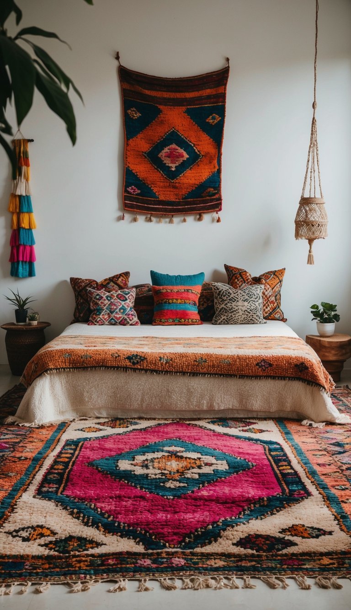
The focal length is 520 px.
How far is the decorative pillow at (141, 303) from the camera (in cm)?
463.3
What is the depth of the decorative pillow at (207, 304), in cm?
466.0
